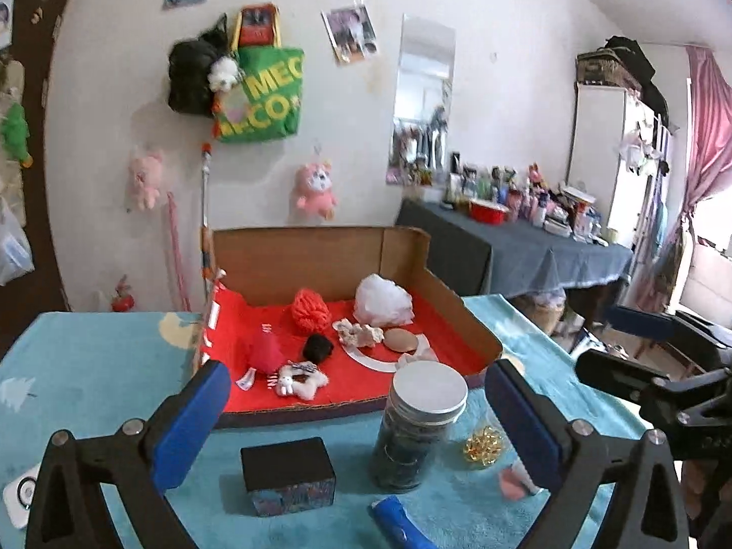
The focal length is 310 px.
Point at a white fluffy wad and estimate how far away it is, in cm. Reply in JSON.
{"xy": [384, 302], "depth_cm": 46.9}
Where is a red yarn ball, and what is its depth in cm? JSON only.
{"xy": [309, 315], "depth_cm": 43.5}
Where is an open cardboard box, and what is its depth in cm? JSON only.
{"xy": [306, 257], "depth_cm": 50.1}
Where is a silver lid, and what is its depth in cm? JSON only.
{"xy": [429, 388], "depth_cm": 20.7}
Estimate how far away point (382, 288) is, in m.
0.478
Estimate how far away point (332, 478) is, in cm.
19.1
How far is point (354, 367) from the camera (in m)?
0.394
